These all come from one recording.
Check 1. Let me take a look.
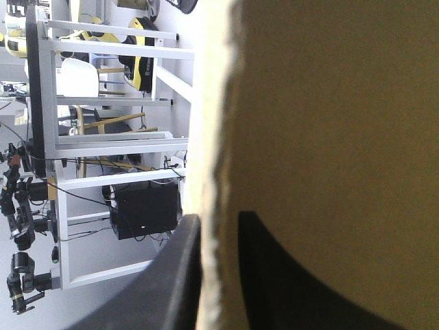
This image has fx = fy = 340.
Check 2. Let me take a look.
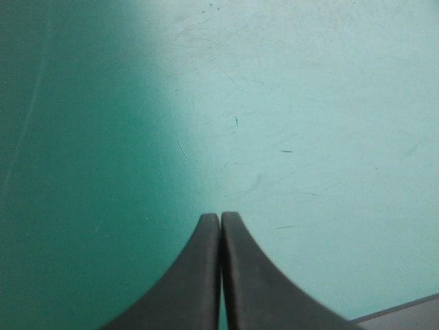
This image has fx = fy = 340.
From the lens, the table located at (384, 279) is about 0.2 m away.
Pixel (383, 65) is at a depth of 0.3 m.
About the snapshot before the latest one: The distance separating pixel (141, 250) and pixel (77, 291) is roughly 0.6 m.
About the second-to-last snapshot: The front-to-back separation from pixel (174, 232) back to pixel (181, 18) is 2.9 m.
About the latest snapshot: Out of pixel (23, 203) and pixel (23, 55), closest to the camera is pixel (23, 203).
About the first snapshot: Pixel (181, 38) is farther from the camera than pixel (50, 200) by 0.9 m.
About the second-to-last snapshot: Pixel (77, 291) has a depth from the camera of 2.9 m.
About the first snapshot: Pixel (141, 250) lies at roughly 3.3 m from the camera.
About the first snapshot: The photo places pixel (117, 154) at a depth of 2.2 m.
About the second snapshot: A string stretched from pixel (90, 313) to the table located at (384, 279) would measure 0.2 m.
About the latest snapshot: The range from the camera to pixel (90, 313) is 0.2 m.
